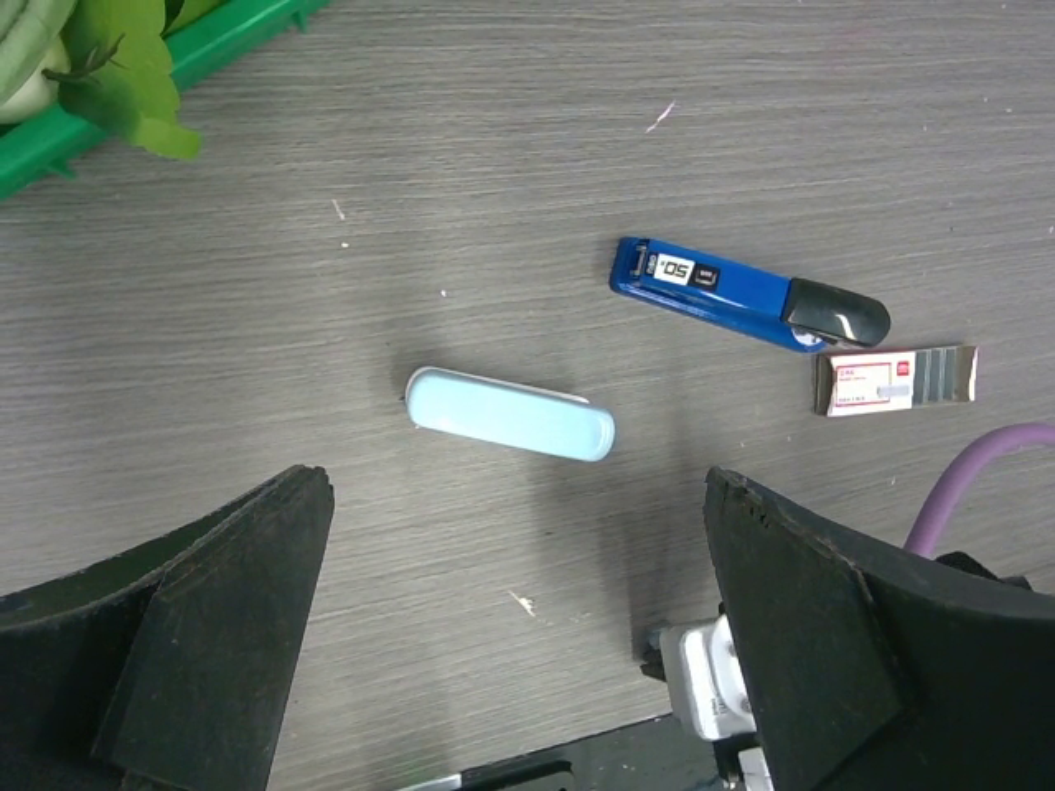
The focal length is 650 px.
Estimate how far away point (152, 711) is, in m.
0.078
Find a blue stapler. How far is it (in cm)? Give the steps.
Pixel: (800, 313)
Edge pixels: (613, 264), (884, 337)
Size in pixels = sqrt((884 - 613)^2 + (337 - 264)^2) = 281 px
True size ≈ 15.2 cm
Distance = focal length * true size / size in pixels = 650 * 15.2 / 281 = 35.2 cm
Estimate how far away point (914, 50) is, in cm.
40.3
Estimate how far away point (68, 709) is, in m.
0.064
